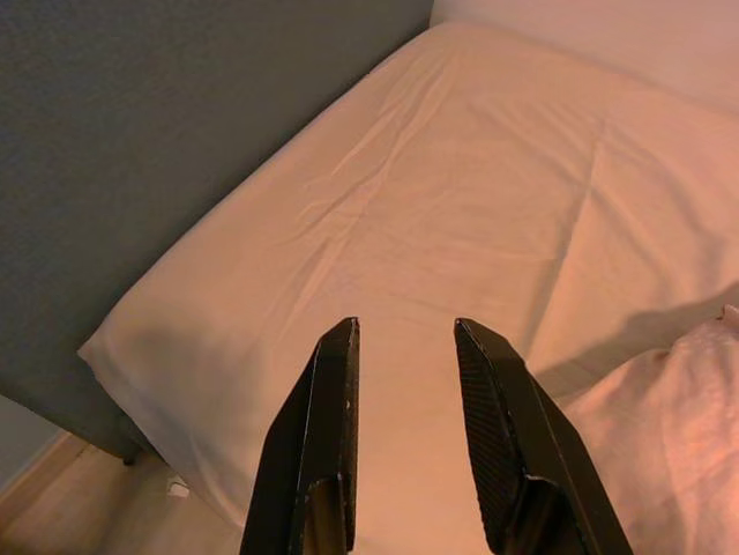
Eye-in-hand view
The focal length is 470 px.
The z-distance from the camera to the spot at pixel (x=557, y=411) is 79 mm.
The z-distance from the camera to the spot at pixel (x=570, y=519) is 63 mm.
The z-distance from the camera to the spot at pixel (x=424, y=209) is 566 mm.
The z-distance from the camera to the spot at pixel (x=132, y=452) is 757 mm.
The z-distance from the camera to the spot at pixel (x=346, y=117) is 671 mm.
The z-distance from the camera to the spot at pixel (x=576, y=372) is 439 mm.
